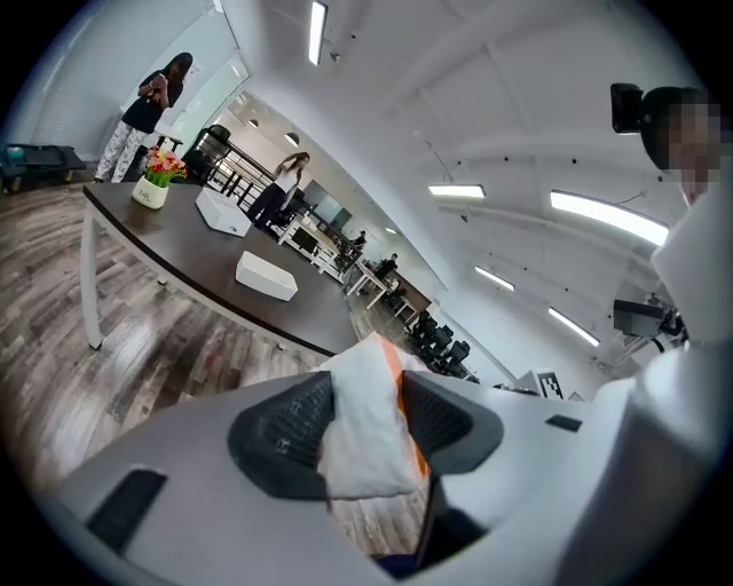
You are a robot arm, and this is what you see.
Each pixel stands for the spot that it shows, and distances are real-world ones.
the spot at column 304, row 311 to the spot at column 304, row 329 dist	10.8 cm.
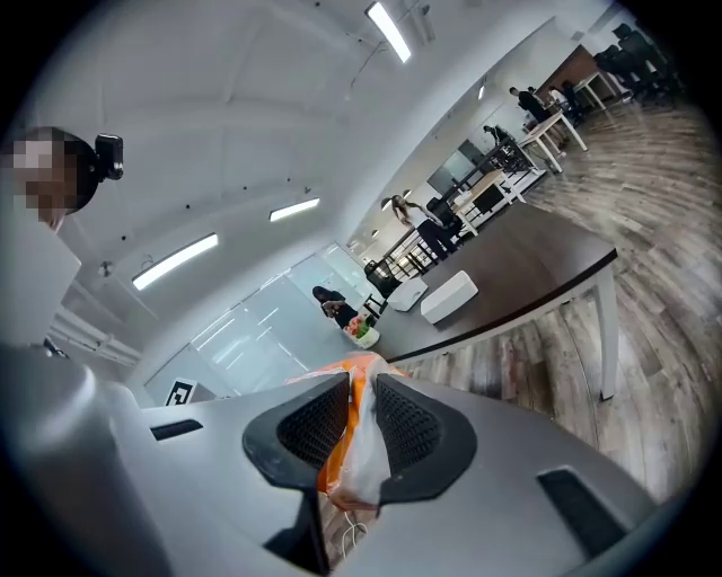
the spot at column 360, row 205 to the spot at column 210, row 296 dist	378.4 cm.
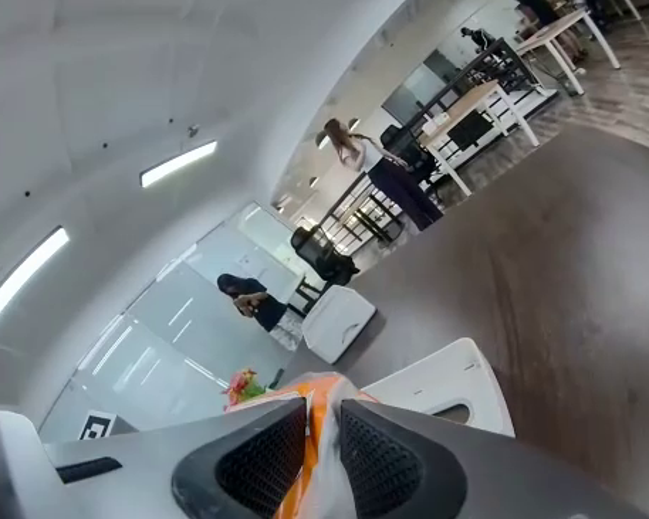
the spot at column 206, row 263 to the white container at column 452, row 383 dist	336.5 cm.
